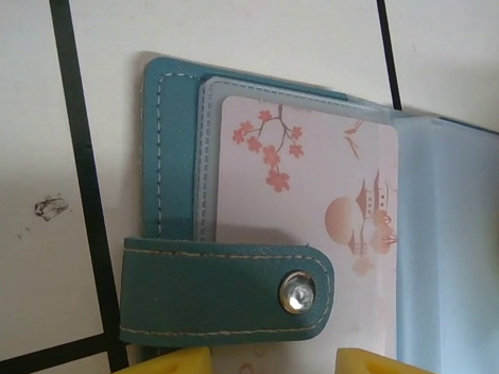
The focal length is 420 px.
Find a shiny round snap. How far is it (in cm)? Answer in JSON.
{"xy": [296, 290], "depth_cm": 9.4}
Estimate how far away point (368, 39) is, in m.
0.14
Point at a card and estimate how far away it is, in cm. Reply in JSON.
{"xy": [308, 176], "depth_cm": 10.7}
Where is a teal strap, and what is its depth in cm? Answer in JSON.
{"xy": [190, 293], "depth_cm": 8.6}
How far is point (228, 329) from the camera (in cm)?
8.8
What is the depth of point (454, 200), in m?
0.13
